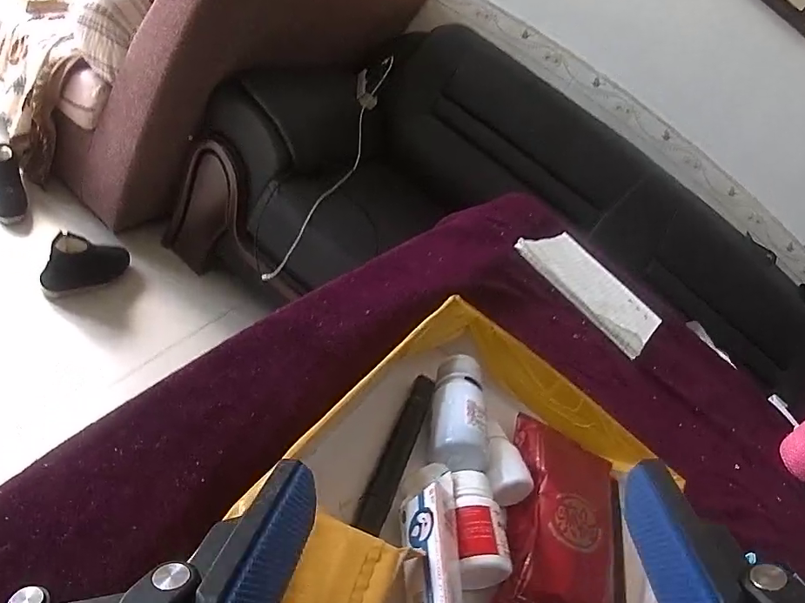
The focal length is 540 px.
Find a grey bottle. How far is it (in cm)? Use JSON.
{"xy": [458, 422], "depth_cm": 29.2}
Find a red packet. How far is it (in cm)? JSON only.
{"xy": [573, 544], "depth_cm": 27.7}
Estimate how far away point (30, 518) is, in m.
0.145
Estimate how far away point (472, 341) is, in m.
0.370
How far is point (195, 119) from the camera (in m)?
1.136
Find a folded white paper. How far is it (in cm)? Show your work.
Pixel: (590, 291)
Edges: (540, 239), (648, 341)
Size in the image = √((648 - 540)² + (341 - 239)²) = 149 px
Real size ≈ 18.7 cm
Depth = focal length × real size / size in the image = 540 × 18.7 / 149 = 67.8 cm
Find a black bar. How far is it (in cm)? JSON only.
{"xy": [392, 461], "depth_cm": 27.1}
